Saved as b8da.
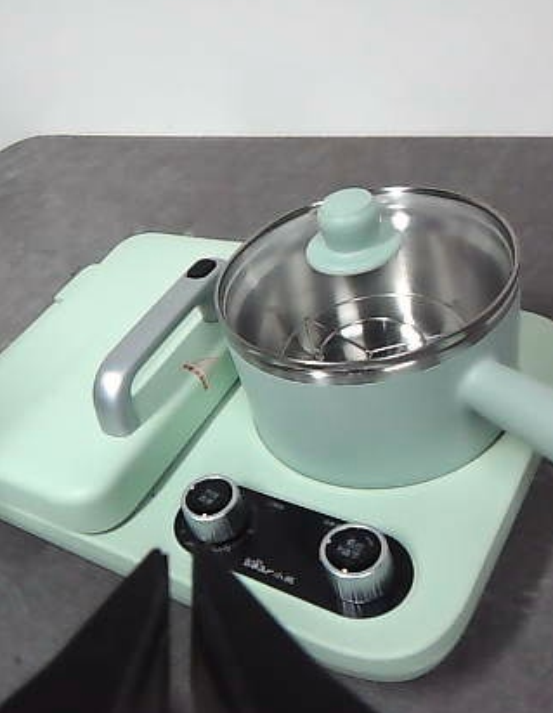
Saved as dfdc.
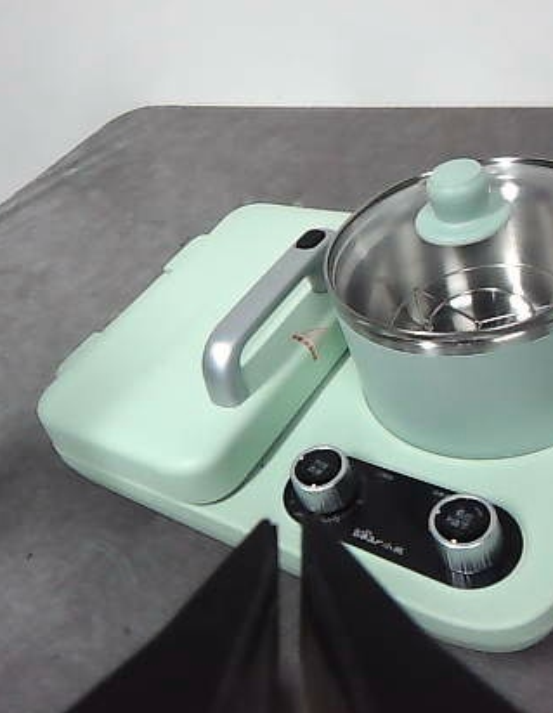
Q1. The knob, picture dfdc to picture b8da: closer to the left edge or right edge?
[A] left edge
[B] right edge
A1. A

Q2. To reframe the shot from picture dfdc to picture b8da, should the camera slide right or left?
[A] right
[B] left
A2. A

